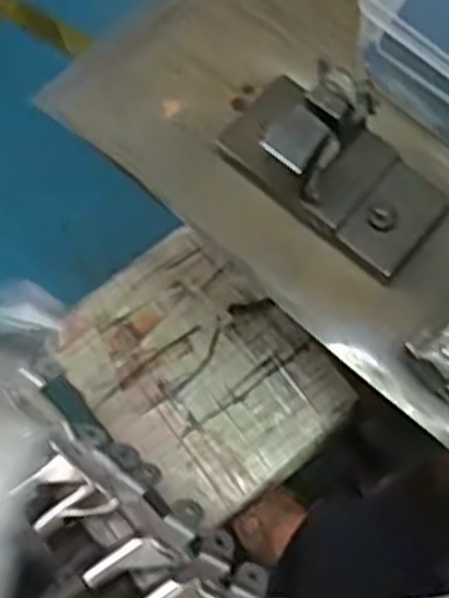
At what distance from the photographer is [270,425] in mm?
906

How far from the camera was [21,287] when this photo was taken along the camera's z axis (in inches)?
55.09

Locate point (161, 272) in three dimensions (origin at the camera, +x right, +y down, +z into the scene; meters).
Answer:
(-0.065, -0.027, 0.984)

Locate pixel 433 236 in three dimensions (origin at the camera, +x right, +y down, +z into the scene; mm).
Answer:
(123, -37, 519)

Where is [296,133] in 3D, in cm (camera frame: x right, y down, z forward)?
(3.9, -8.9, 48.8)

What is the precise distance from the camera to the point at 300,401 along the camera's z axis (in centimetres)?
90.5

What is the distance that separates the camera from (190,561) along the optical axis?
1.772ft

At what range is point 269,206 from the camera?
540 mm

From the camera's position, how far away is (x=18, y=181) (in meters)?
1.450

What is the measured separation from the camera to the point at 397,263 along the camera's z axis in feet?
1.671

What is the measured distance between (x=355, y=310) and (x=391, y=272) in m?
0.034

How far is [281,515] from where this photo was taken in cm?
111.5

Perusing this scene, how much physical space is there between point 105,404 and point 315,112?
0.524 meters

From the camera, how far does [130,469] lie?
1.881 feet
